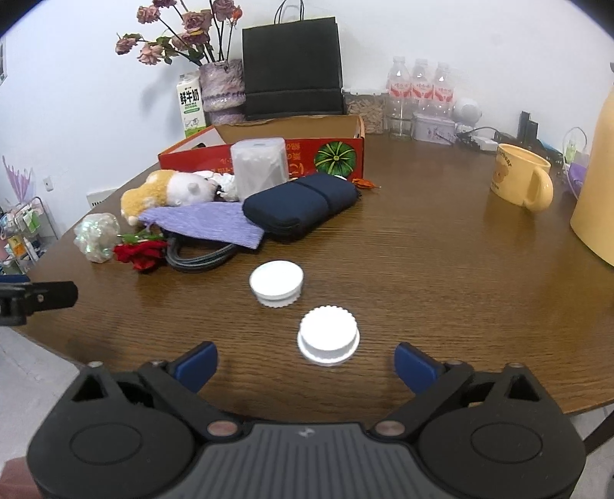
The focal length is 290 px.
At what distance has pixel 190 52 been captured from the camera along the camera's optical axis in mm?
553

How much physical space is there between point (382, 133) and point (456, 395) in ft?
2.392

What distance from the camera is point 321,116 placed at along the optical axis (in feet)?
1.731

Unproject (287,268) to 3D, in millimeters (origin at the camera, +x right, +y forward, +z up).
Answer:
(-16, 231, 7)

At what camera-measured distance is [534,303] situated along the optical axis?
0.658 feet

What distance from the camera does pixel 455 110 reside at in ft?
1.989

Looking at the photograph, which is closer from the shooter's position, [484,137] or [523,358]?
[523,358]

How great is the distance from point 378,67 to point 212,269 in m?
0.737

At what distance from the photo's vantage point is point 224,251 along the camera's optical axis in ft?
0.850

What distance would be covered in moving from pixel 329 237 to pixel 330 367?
0.497 ft

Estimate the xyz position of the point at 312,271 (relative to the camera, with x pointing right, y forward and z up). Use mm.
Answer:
(5, 253, 5)

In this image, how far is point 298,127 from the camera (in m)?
0.549

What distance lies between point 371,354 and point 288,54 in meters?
0.722

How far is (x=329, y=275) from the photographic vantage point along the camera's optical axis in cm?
24.8

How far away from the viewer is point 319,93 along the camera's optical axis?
61.1 centimetres

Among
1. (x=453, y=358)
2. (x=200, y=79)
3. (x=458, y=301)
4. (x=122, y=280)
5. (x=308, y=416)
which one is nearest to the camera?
(x=308, y=416)

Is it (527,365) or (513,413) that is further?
(527,365)
